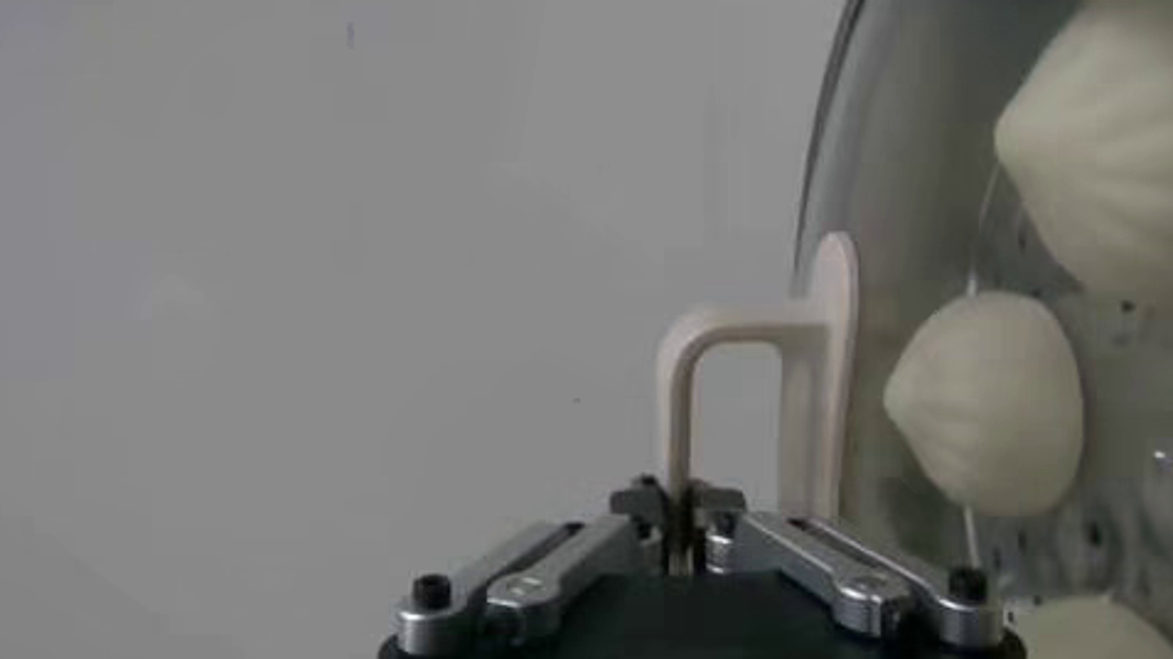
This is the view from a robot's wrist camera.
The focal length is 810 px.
The baozi near (982, 399) is approximately 6 cm in width.
By my estimate, the baozi near (982, 399) is 25 cm from the camera.
